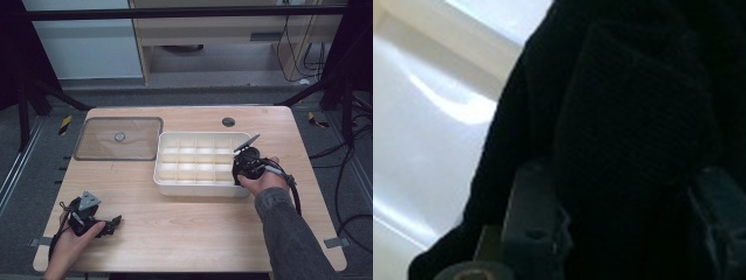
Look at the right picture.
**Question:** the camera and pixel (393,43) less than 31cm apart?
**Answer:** yes

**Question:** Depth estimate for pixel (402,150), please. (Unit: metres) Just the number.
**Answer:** 0.156

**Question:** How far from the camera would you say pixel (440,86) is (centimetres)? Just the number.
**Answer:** 15.8

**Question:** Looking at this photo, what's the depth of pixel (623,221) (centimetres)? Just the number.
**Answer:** 8.7

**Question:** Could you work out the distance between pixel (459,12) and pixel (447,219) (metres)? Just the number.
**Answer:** 0.064

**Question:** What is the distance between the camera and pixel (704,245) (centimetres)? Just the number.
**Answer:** 7.9

